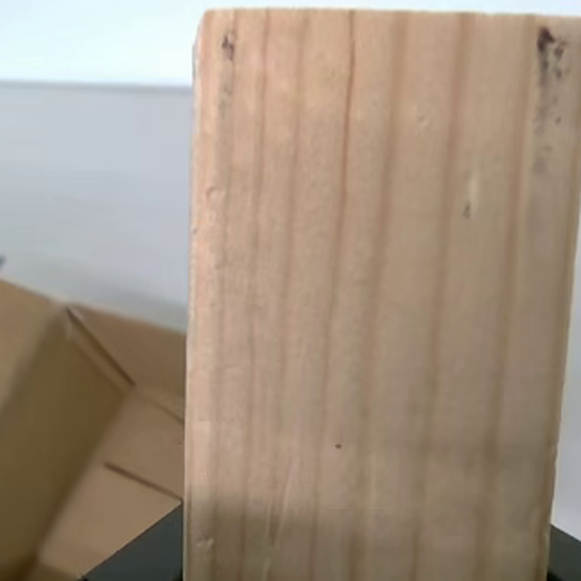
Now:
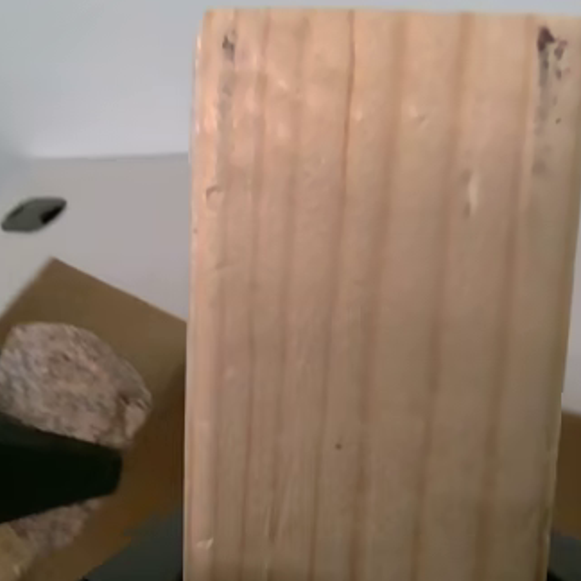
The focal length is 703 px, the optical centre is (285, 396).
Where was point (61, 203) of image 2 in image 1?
out of view
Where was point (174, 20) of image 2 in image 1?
out of view
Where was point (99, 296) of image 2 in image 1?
out of view
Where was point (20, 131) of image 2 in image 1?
out of view
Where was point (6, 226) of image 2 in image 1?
out of view
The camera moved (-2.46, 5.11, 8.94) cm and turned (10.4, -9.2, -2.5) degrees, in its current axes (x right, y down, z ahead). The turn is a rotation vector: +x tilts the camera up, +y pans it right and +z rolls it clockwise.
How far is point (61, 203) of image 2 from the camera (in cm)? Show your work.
In image 1: out of view, so can't triangulate
Depth by eye ≈ 71.7 cm
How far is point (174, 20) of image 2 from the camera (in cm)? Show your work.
In image 1: out of view, so can't triangulate
Depth by eye ≈ 57.3 cm
